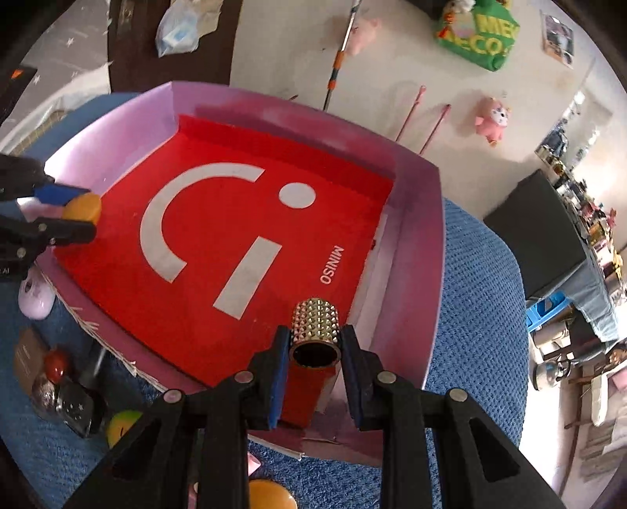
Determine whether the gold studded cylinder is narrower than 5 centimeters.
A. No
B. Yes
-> B.
